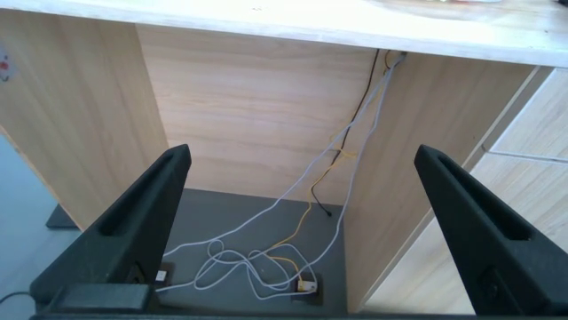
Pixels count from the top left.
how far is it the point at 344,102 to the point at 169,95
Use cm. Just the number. 59.6
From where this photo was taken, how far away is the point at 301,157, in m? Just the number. 1.170
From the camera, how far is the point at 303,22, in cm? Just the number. 29.5
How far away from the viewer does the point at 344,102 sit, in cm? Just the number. 96.8
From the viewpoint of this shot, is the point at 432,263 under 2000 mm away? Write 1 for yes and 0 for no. 1
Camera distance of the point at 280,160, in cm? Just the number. 119.5
